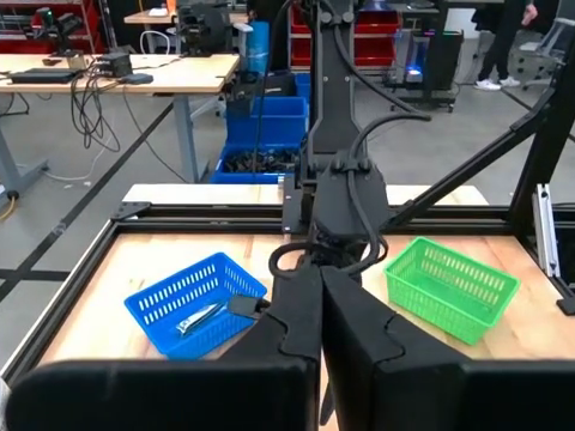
Question: What's the z-distance of the spot at (182, 241) from the camera? Roughly is fine.
Answer: 0.7 metres

Question: What's the z-distance of the spot at (376, 24) from the camera? Roughly is fine.
Answer: 4.0 metres

Question: What's the z-distance of the spot at (207, 210) from the camera? Roughly is fine.
Answer: 0.7 metres

